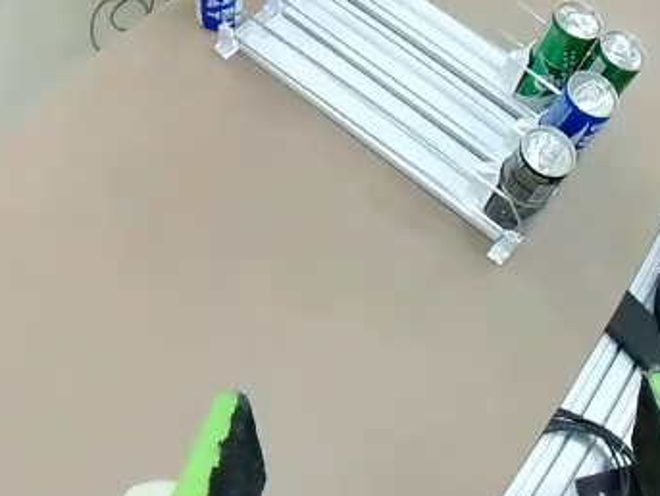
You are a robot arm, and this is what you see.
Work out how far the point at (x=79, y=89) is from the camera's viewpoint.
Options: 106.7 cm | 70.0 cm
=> 70.0 cm
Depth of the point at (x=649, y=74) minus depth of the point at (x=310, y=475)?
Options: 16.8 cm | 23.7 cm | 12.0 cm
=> 23.7 cm
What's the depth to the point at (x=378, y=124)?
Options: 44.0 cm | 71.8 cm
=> 71.8 cm
